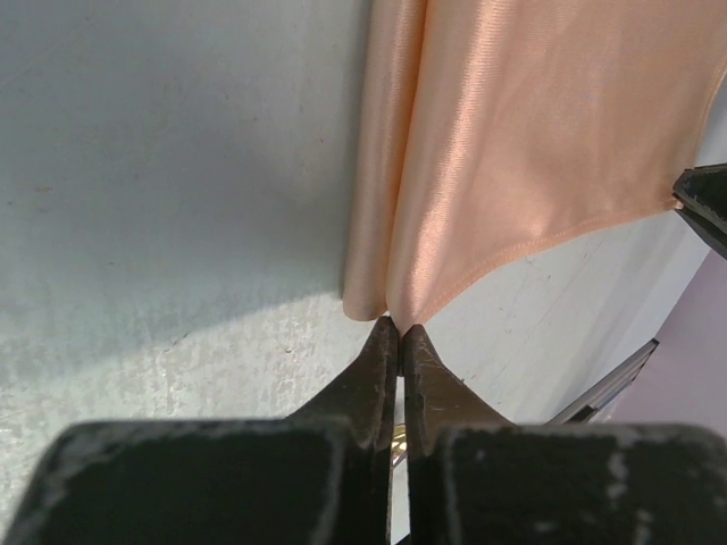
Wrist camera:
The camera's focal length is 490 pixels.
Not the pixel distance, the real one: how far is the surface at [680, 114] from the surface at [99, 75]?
I'd say 26.1 centimetres.
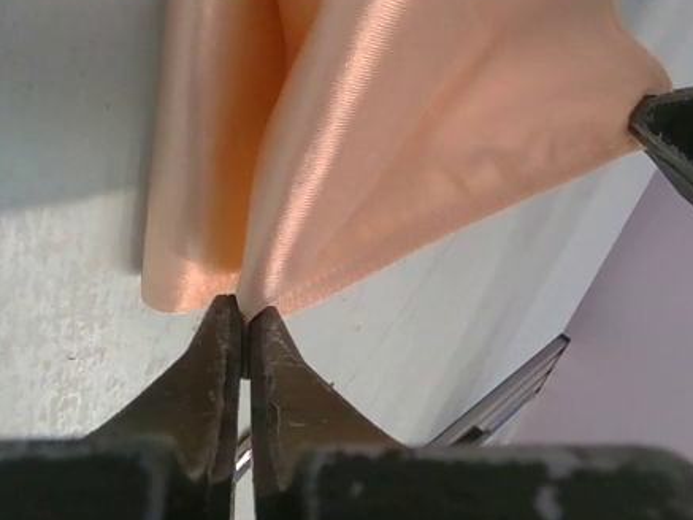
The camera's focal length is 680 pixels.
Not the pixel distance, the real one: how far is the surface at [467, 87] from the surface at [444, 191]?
I'd say 3.6 centimetres.
